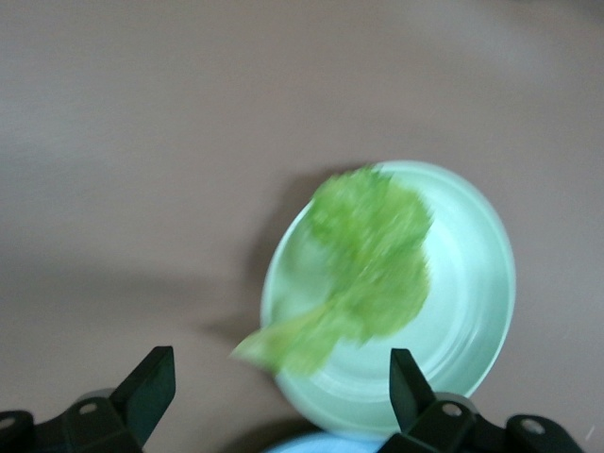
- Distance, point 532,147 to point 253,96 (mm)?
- Looks like 243 mm.
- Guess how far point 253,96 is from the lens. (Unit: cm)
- Somewhere near 25.3 cm.
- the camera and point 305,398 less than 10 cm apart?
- no
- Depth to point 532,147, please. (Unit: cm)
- The depth is 31.5 cm.
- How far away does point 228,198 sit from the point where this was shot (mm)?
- Point 228,198 sits about 253 mm away.
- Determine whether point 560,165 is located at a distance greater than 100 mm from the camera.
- yes
